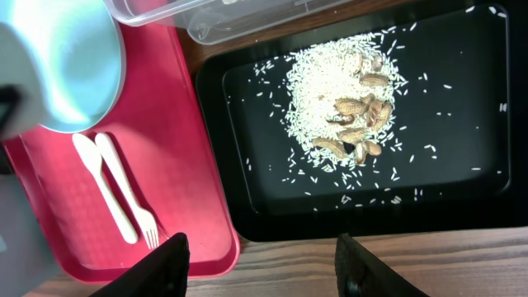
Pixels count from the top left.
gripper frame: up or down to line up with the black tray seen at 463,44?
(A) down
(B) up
B
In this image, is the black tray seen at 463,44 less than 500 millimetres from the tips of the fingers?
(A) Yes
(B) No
A
